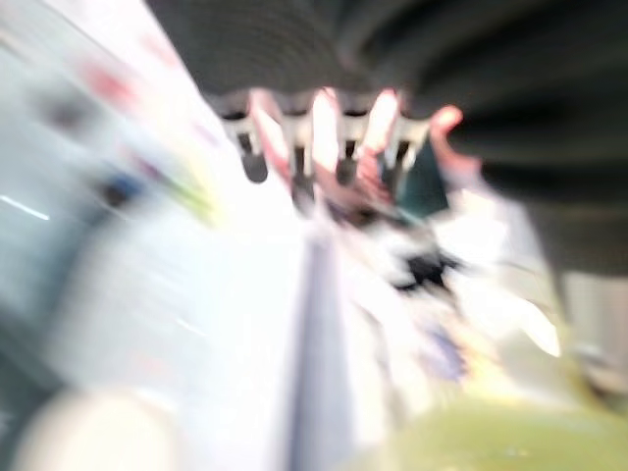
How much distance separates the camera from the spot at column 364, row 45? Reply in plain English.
I'd say 6.3 centimetres.
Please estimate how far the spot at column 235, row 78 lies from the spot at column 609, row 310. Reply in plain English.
That's roughly 18.0 centimetres.
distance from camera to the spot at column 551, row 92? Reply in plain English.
Looks like 5.1 centimetres.
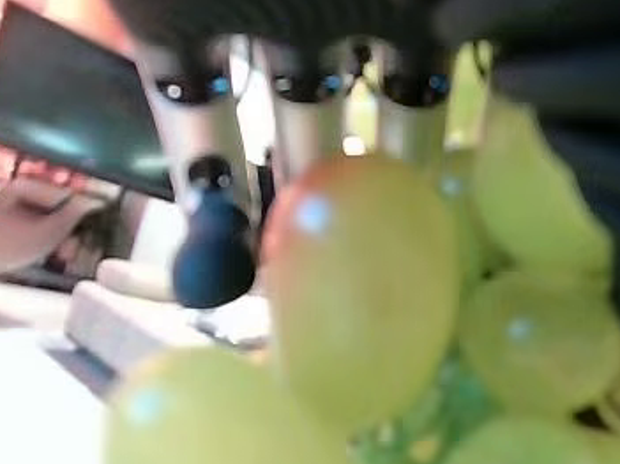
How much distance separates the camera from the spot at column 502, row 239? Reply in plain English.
I'd say 9.0 centimetres.
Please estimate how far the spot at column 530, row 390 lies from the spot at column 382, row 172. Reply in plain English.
That's roughly 4.5 centimetres.
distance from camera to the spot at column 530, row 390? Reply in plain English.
Looks like 8.8 centimetres.
